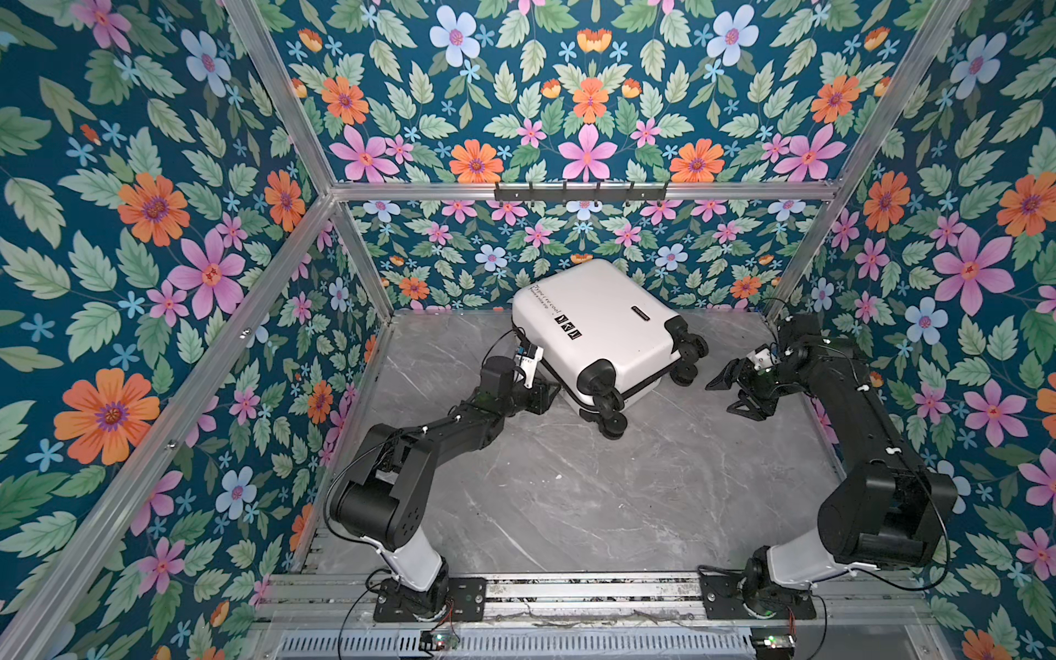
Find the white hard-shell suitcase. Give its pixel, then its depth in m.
(597, 330), 0.901 m
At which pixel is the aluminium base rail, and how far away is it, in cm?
(295, 599), 76.5 cm
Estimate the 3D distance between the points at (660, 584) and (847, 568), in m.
0.375
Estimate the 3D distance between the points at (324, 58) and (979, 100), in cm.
113.5
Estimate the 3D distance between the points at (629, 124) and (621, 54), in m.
0.128
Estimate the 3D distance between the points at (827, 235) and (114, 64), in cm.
134.6
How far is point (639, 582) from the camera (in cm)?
78.3
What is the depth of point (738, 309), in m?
1.267
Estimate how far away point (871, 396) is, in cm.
51.8
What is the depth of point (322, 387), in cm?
95.4
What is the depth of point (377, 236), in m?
1.052
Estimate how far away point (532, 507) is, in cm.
86.1
